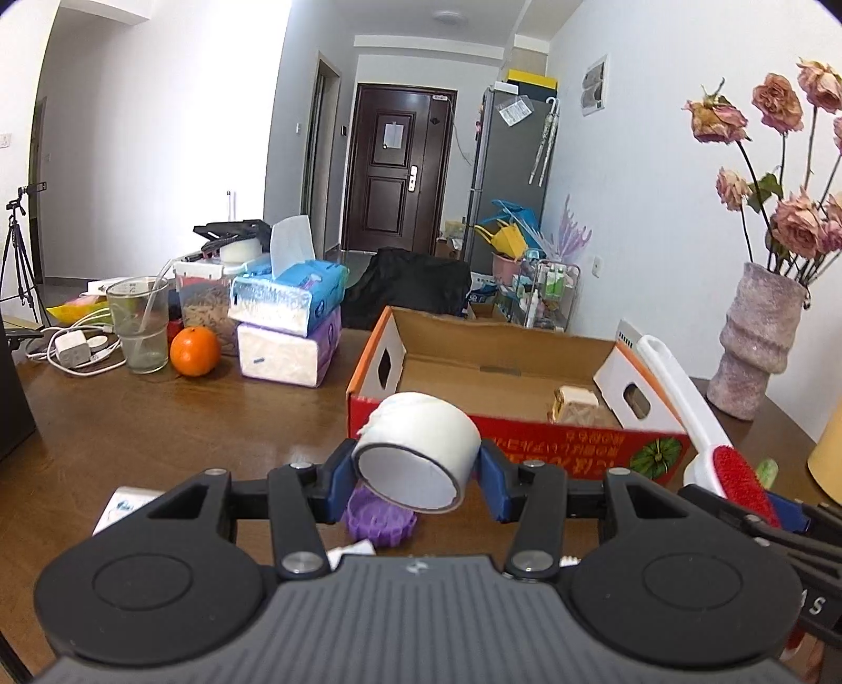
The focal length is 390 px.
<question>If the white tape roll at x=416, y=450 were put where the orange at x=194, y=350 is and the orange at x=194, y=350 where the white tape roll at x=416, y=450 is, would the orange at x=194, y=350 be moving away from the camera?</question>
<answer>no</answer>
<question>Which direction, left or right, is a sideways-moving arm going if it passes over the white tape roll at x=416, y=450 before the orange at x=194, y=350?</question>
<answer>left</answer>
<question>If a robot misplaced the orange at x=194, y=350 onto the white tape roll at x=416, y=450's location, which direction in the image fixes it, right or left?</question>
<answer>left</answer>
